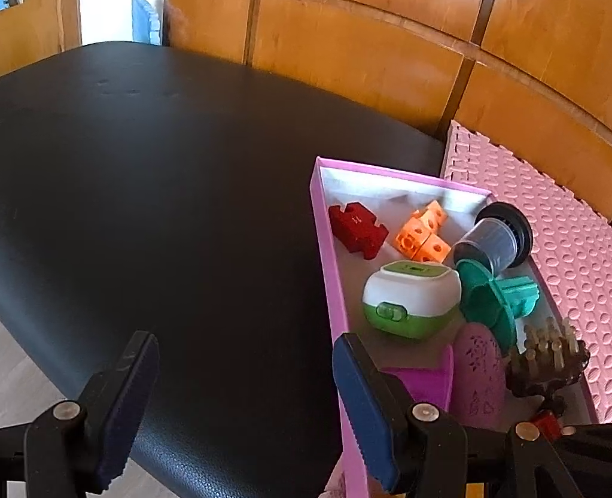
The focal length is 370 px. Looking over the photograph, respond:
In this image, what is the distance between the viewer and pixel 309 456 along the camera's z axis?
0.609 ft

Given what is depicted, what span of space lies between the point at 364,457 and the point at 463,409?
0.122 metres

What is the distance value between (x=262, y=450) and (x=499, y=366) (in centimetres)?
14.7

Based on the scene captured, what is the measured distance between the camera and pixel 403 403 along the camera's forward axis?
0.280 ft

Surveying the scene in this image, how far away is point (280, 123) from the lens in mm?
469

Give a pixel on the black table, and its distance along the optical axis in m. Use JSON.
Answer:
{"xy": [140, 183], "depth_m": 0.326}

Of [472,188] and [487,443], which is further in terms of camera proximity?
[472,188]

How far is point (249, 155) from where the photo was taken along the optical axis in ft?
1.299

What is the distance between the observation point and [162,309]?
9.31 inches

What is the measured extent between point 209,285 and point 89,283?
0.091 m

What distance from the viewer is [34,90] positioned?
442 millimetres

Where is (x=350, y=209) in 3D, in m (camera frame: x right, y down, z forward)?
(0.035, -0.030, 0.281)

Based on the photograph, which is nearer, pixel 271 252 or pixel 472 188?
pixel 271 252

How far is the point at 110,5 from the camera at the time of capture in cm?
117.7

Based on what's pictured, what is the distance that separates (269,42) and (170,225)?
0.475 metres

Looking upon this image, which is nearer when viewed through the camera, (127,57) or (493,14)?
(493,14)

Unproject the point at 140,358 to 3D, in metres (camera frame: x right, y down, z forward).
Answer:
(-0.046, 0.032, 0.093)

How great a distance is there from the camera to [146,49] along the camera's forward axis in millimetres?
632
